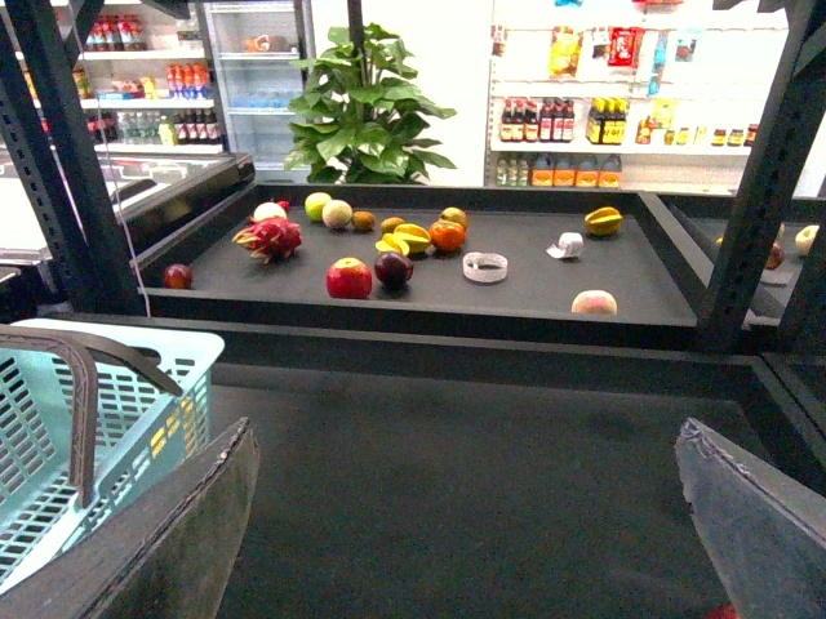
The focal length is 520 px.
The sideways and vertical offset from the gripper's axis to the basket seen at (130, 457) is 246 mm left and 248 mm down.
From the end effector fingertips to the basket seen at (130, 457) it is 421 mm.
